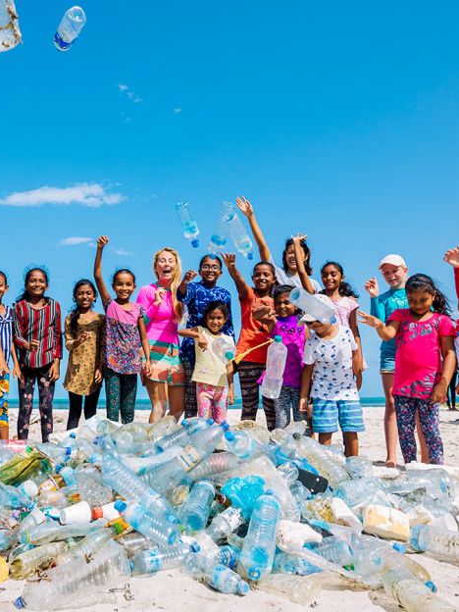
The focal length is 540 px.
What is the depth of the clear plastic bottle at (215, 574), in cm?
258.8
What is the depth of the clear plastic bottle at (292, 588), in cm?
254.1
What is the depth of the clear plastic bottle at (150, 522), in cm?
291.6
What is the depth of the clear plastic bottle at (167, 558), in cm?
271.9
